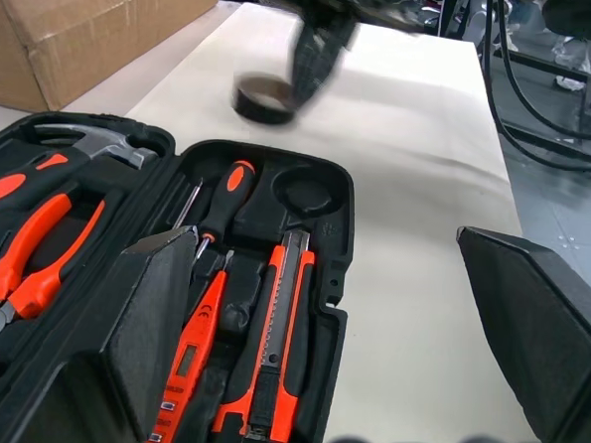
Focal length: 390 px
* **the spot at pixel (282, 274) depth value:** 25.5 centimetres
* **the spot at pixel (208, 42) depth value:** 52.6 centimetres
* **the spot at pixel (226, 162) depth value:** 32.6 centimetres
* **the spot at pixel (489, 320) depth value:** 8.7 centimetres
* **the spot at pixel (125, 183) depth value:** 28.6 centimetres
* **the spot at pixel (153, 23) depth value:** 47.8 centimetres
